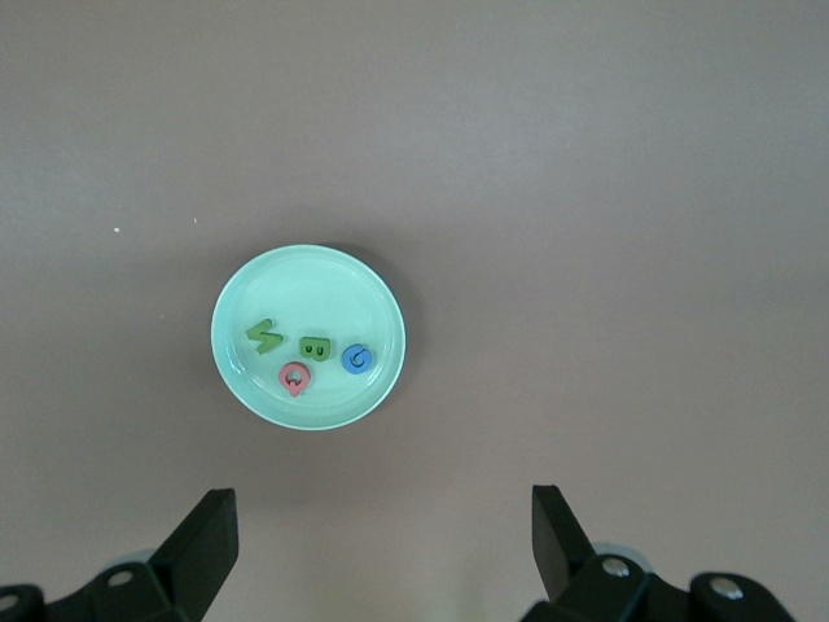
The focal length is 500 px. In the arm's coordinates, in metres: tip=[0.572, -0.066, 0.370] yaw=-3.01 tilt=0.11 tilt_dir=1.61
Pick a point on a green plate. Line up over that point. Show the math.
Green plate: at (298, 292)
Going straight down, the gripper lands at: (406, 290)
Error right in the image ≈ -0.113 m
Error up in the image ≈ 0.001 m
Image right, in the arm's axes = (cos(yaw), sin(yaw)) = (cos(-3.01), sin(-3.01)) = (-0.991, -0.131)
Image up, in the arm's axes = (-sin(yaw), cos(yaw)) = (0.131, -0.991)
Move = error right × image right + error up × image up = -0.113 × (-0.991, -0.131) + 0.001 × (0.131, -0.991) = (0.112, 0.014) m
Goal = tip + move = (0.572, -0.066) + (0.112, 0.014) = (0.684, -0.052) m
Distance to move = √(0.112² + 0.014²) = 0.113 m
Already lined up (within 0.02 m)? 0.113 ≥ 0.02, so no
